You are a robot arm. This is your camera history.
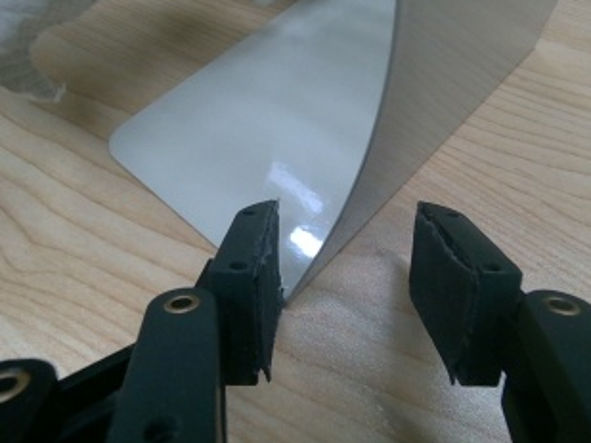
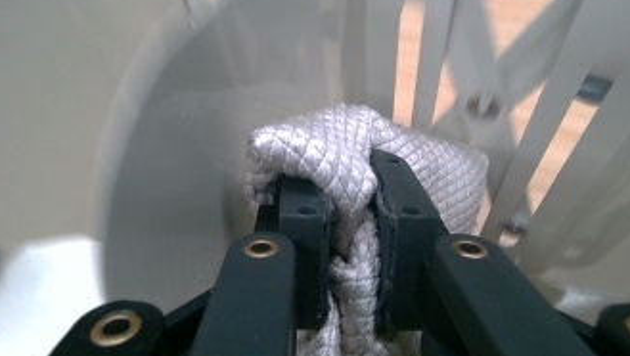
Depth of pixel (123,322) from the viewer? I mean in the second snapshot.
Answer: 60 millimetres.
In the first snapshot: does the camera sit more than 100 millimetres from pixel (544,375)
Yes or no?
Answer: No.
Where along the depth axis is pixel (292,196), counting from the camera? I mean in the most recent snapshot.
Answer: 84 millimetres.
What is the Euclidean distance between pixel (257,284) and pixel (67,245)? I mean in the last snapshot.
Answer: 201 millimetres.
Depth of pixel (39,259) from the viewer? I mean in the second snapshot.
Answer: 217 millimetres.
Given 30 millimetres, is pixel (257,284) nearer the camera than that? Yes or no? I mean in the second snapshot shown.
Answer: No.
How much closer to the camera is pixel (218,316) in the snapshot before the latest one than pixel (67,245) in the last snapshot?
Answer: 153 millimetres.
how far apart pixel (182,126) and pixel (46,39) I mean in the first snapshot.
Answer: 81 millimetres.
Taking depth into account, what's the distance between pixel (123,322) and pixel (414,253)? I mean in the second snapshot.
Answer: 50 millimetres.
